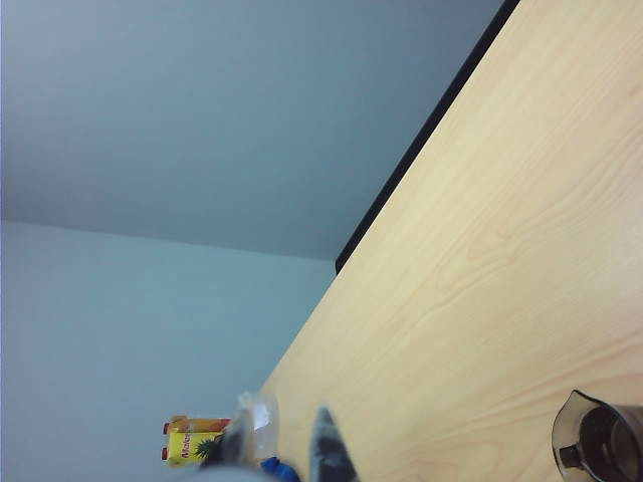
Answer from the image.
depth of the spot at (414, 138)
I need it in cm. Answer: 207 cm
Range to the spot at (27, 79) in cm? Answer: 166 cm
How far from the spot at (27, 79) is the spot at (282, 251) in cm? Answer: 144 cm
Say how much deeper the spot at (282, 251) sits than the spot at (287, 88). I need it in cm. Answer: 85 cm
